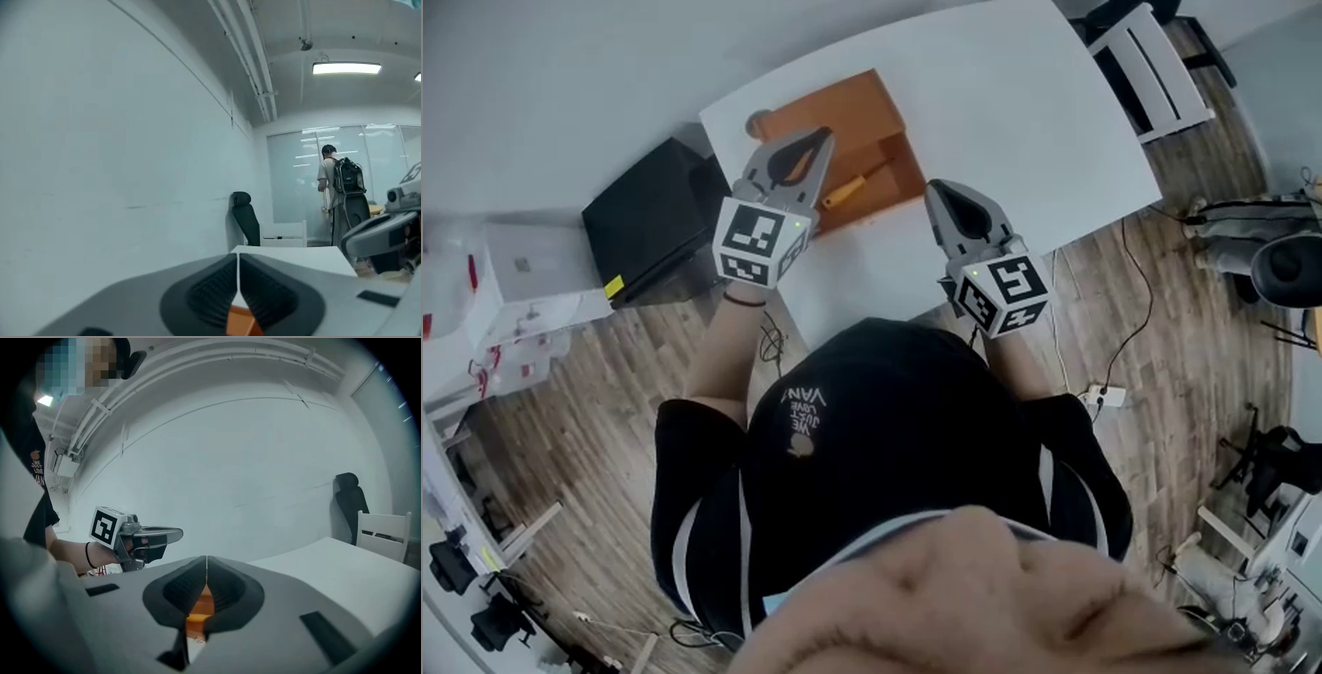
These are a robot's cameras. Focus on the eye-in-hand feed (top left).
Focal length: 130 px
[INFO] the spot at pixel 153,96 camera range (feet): 2.4
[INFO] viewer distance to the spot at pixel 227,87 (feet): 6.1
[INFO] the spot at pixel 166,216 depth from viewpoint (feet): 2.2
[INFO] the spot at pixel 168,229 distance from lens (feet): 2.2
